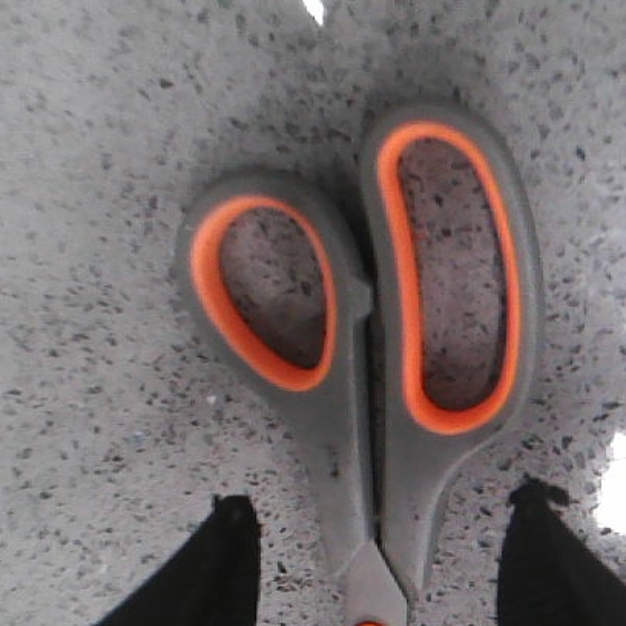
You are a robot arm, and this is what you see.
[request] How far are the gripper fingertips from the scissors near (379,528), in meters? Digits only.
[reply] 0.052
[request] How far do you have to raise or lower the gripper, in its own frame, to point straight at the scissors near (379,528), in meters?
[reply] 0.026 down
